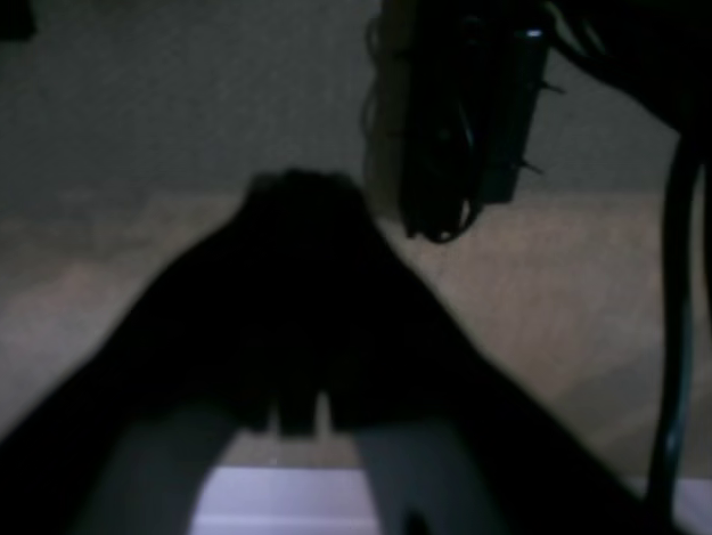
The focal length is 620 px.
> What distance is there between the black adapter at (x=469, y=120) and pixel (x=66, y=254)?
52.0 cm
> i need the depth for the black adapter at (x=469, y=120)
58.7 cm
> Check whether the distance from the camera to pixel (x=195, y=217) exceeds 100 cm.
no
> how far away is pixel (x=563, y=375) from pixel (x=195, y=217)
59.2 cm
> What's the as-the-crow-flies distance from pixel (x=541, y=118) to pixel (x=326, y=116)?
23.0 cm
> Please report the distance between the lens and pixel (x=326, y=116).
65.6 cm
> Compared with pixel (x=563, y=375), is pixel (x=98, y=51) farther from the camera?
no
